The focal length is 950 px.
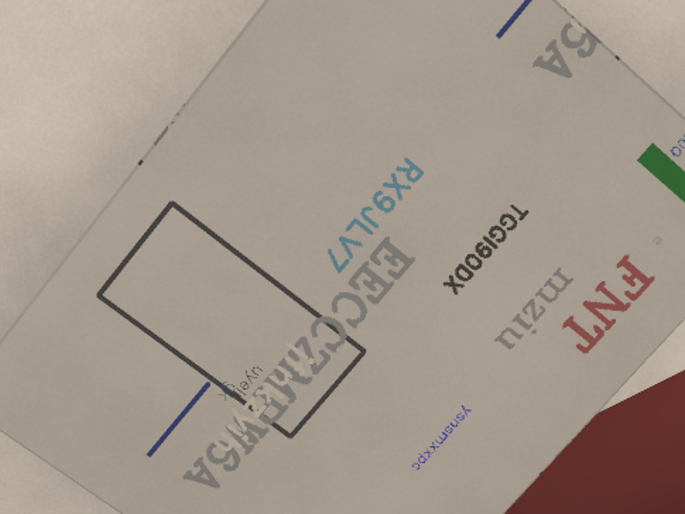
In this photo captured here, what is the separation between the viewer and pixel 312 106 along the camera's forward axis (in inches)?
8.55

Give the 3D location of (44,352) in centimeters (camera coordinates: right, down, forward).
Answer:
(-7.1, 2.3, 22.7)

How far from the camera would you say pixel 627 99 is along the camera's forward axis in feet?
0.73

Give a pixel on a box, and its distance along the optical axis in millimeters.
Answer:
(370,274), 227 millimeters

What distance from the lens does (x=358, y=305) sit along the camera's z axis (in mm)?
229

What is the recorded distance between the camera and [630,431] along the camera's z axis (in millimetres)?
279

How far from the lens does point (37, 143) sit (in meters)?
0.25

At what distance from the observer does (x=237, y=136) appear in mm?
218

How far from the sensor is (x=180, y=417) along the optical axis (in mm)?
233

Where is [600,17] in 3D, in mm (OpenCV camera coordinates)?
(67, -62, 250)

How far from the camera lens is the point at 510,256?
0.23 metres
